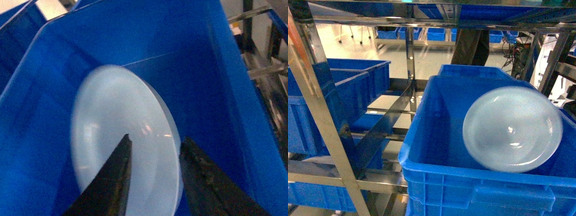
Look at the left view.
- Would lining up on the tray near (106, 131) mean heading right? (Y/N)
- N
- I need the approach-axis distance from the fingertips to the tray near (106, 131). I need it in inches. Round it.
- about 6 inches
